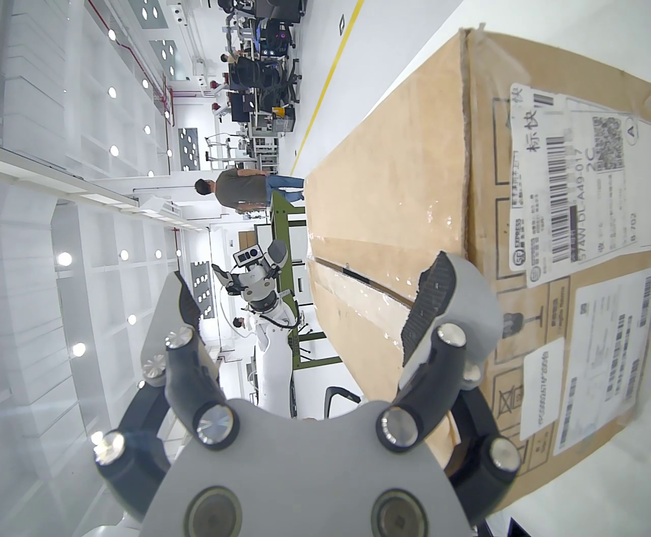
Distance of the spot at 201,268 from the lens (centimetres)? 625 centimetres
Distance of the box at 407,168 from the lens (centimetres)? 12 centimetres
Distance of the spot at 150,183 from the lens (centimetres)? 468 centimetres
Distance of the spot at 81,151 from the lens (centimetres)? 379 centimetres
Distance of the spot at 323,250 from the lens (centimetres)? 31 centimetres
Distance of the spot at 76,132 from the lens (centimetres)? 365 centimetres
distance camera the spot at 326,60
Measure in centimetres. 201 centimetres
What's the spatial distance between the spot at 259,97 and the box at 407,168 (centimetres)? 399 centimetres
